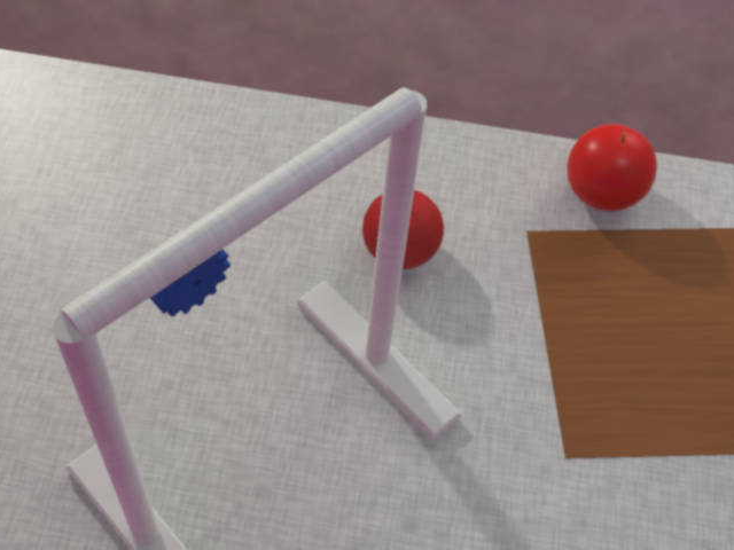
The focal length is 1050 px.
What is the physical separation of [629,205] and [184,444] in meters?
0.42

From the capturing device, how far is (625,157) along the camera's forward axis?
2.890 ft

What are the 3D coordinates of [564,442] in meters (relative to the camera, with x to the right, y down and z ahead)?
(0.151, 0.129, 0.809)

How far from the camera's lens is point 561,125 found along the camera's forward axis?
1432 mm

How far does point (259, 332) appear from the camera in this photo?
847 millimetres

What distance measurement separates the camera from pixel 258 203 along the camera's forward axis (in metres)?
0.53

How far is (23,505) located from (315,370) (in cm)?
24.1

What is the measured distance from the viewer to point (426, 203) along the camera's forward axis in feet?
2.80

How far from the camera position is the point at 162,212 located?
2.978ft

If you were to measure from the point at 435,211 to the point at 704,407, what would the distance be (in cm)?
26.2

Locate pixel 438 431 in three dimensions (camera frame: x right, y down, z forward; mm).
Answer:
(54, 118, 797)

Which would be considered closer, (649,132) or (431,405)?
(431,405)

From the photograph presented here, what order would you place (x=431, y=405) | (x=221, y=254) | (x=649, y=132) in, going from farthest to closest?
1. (x=649, y=132)
2. (x=431, y=405)
3. (x=221, y=254)

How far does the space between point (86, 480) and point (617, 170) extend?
49.1cm

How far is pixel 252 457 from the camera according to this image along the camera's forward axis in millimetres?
788

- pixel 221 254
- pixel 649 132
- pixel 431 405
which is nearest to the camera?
pixel 221 254

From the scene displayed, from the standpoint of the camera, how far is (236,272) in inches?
34.57

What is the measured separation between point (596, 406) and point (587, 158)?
0.21 metres

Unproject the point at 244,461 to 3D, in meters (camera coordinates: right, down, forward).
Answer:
(-0.092, 0.140, 0.786)

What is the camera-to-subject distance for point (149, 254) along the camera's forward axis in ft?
1.68

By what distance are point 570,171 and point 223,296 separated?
0.32m

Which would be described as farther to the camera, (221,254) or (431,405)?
(431,405)
